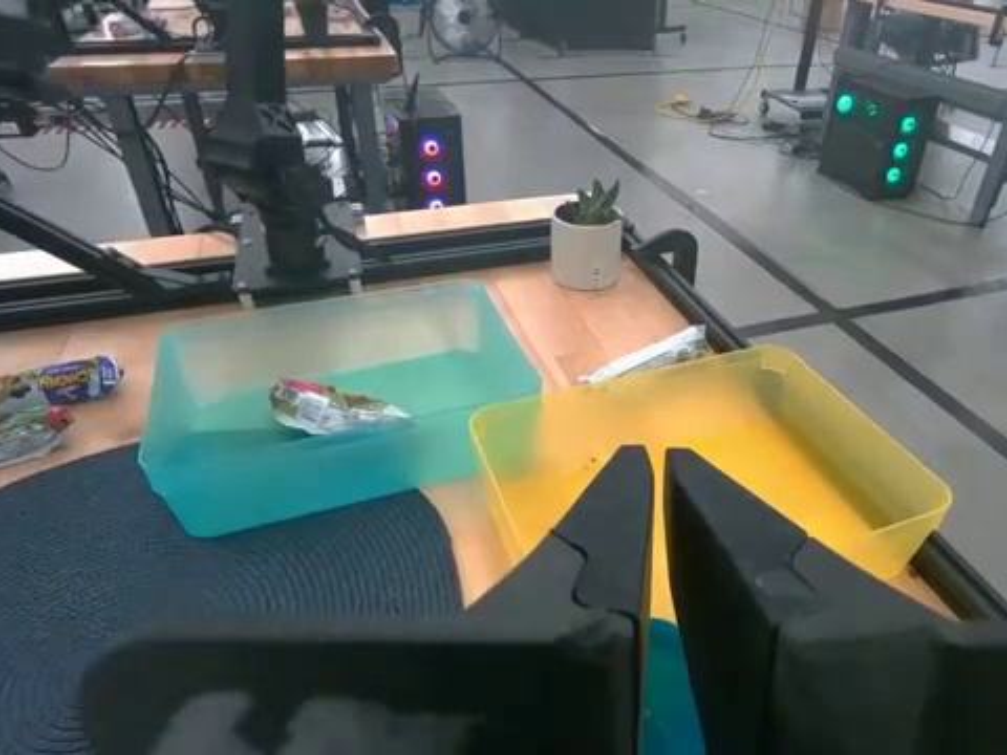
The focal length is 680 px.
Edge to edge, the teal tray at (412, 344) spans 26cm.
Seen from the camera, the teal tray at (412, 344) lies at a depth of 62cm.
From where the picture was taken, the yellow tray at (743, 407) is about 54cm away.
